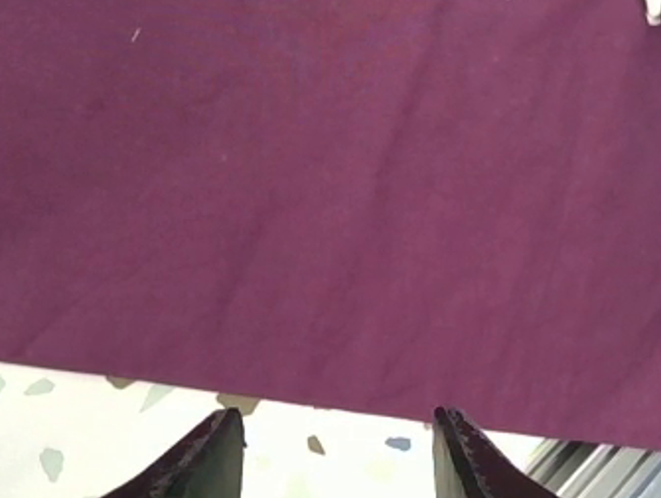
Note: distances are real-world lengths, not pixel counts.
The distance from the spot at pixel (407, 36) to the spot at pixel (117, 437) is 6.9 inches.
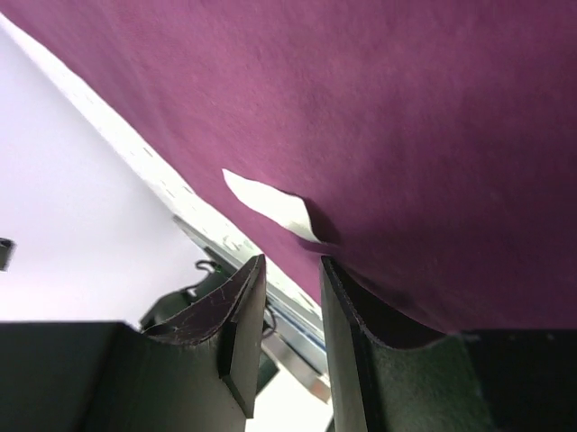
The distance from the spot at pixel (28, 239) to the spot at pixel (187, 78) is 28.3 inches.
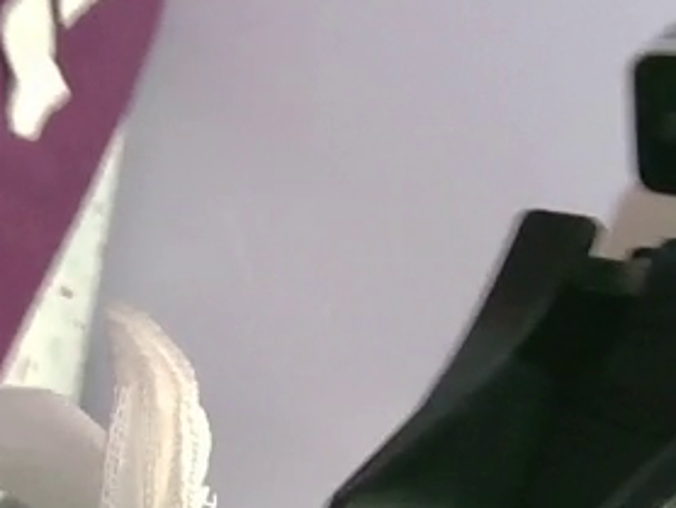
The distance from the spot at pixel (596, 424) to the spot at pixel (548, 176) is 18.0 inches.
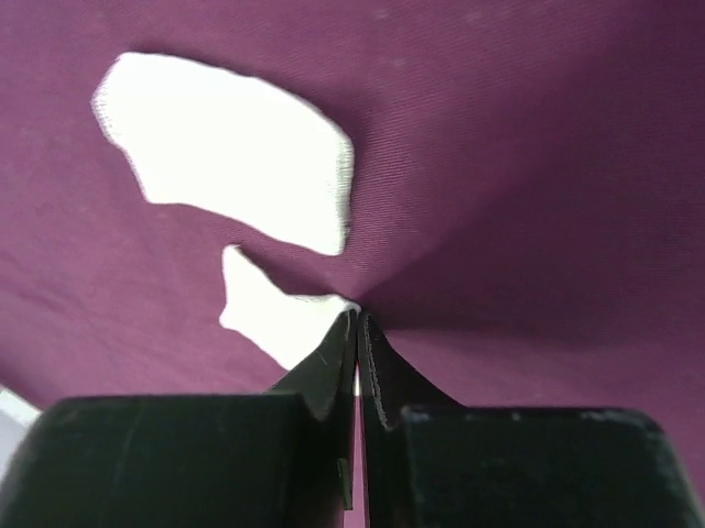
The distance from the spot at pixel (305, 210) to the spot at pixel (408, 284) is 1.4 inches.
